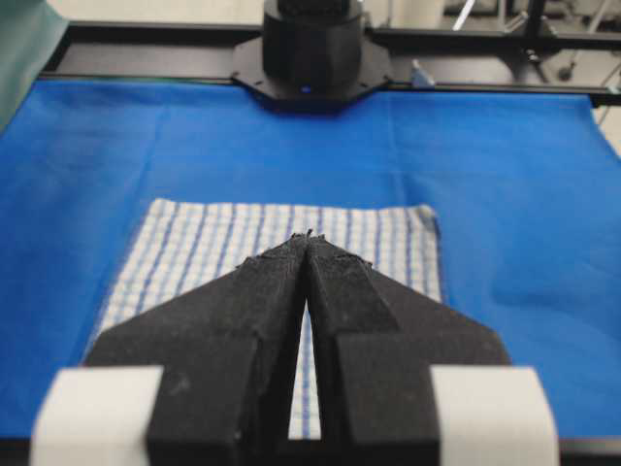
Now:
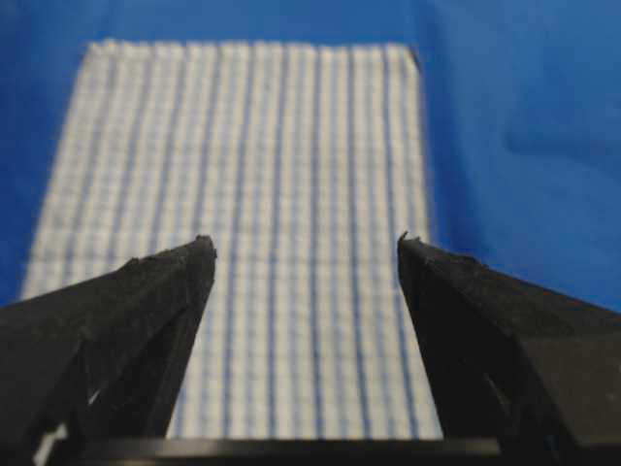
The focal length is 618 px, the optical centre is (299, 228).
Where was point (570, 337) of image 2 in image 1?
on the gripper
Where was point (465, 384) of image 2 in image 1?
on the gripper
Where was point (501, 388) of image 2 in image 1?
on the gripper
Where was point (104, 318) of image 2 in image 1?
on the gripper
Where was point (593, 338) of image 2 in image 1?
on the gripper
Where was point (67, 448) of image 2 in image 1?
on the gripper
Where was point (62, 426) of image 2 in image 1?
on the gripper
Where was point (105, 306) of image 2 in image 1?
on the gripper
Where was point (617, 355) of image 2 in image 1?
on the gripper
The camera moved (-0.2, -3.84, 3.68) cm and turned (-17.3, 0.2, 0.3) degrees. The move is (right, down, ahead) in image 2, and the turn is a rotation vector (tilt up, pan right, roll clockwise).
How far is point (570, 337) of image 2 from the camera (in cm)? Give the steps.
In image 1: it moves with the camera, so can't triangulate
Estimated depth: about 9.1 cm
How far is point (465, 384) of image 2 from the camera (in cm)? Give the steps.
In image 1: it moves with the camera, so can't triangulate
Estimated depth: about 12.9 cm
